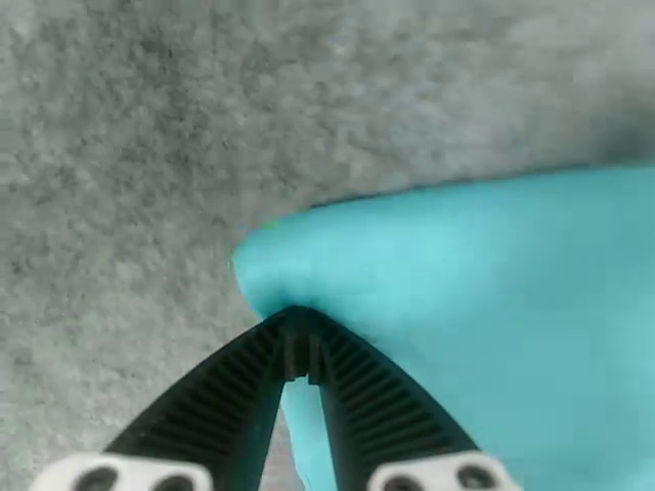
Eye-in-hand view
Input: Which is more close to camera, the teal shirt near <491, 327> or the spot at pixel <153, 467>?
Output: the spot at pixel <153, 467>
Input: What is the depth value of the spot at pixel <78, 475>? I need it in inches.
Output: about 2.8 in
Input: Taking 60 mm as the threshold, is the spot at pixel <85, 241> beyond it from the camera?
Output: yes
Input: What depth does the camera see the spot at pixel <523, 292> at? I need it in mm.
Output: about 124 mm
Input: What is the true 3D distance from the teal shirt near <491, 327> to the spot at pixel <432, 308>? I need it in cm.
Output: about 1.8 cm
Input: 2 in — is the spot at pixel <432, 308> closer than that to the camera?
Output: no
